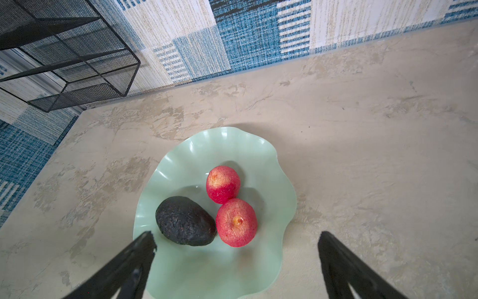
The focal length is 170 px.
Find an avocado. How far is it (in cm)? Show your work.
Pixel: (186, 224)
Opposite edges: (158, 206), (213, 239)
Span in the image = sqrt((213 - 158)**2 + (239 - 206)**2) = 64 px
Real span ~ 8.8 cm
Depth = focal length * real span / span in the image = 170 * 8.8 / 64 = 23.4 cm
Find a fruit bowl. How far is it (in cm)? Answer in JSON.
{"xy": [213, 271], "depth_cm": 21.8}
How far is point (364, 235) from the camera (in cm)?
20.7
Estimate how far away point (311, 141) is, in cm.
29.0
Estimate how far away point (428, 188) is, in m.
0.211
